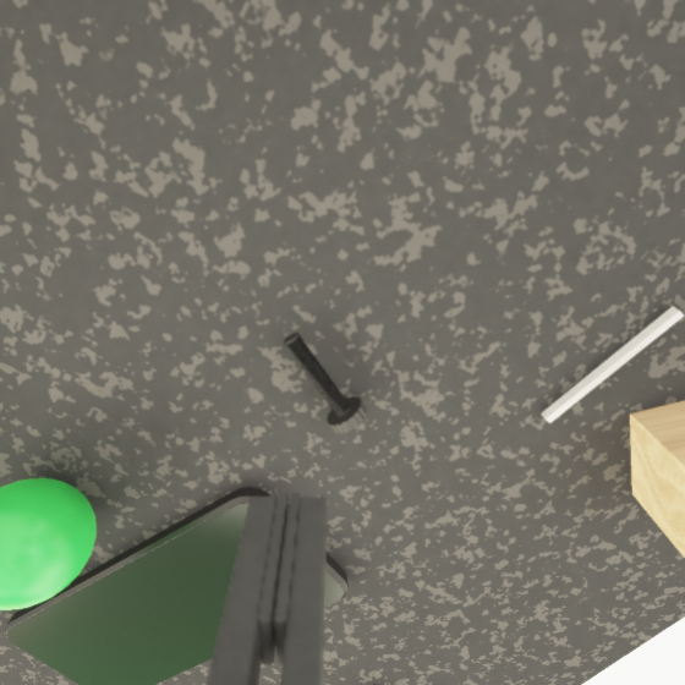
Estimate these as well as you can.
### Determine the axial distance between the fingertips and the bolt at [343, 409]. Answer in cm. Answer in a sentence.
In the pointing direction, the distance still to close between the jaws and the bolt at [343, 409] is 4.6 centimetres.

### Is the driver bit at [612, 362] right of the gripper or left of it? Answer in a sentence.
With the gripper as reference, the driver bit at [612, 362] sits to the right.

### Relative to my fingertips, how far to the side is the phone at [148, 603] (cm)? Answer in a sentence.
Relative to the jaws, the side-to-side position of the phone at [148, 603] is 7.1 centimetres to the left.

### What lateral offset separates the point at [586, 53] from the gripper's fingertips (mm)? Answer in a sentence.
The side offset from the fingertips to the point at [586, 53] works out to 78 millimetres to the right.

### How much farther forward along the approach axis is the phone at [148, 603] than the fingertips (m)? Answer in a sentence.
Measured along the approach axis, the fingertips are short of the phone at [148, 603] by 0.047 metres.

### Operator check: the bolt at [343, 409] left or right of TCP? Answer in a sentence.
To reach the bolt at [343, 409], the hand has to go right.

